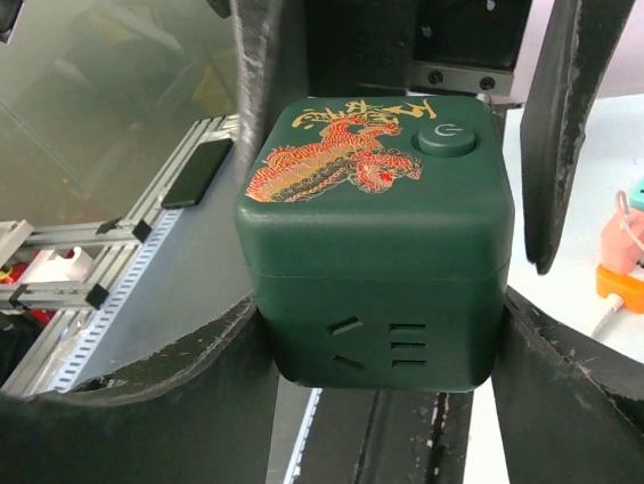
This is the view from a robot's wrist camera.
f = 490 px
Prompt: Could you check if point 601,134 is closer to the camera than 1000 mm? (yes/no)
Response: Yes

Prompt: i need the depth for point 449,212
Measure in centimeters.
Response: 8.9 cm

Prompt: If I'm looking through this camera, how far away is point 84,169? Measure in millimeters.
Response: 2087 mm

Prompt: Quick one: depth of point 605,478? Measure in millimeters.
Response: 60 mm

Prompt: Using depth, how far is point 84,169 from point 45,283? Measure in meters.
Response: 1.406 m

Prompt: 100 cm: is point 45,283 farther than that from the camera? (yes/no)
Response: No

